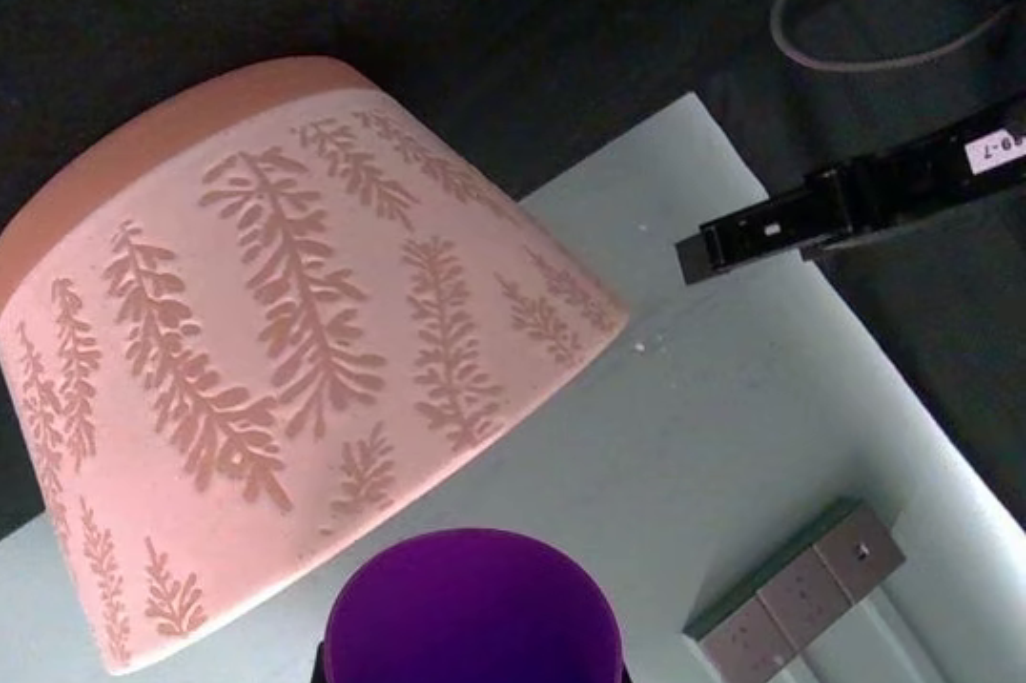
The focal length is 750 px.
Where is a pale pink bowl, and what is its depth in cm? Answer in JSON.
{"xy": [266, 369], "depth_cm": 11.1}
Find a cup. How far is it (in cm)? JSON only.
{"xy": [471, 676], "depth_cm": 16.6}
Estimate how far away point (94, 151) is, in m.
0.123
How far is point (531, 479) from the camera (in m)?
0.840
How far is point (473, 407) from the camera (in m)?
0.111
